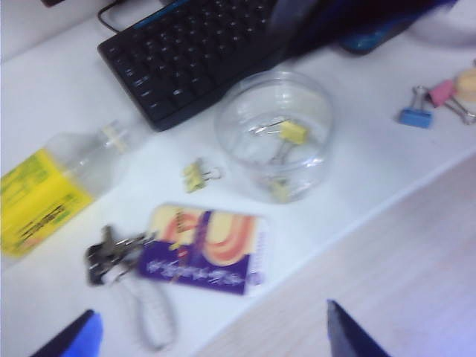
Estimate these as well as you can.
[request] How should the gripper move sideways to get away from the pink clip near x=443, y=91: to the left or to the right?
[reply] Left
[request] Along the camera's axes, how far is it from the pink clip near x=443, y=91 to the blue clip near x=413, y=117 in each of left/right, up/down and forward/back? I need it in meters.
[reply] 0.032m left, 0.026m down, 0.007m back
